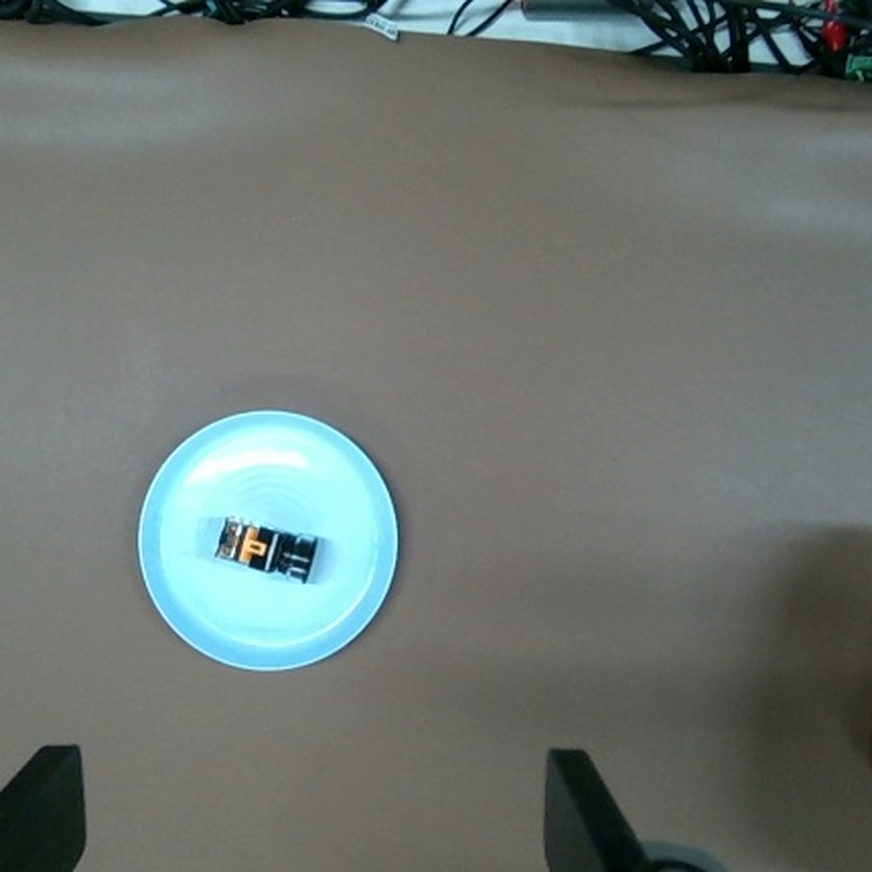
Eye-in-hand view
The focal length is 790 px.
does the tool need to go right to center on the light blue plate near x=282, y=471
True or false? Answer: False
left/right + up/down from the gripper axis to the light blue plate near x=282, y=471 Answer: 49 millimetres left; 43 millimetres up
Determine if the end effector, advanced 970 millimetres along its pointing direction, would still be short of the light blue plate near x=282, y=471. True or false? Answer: False
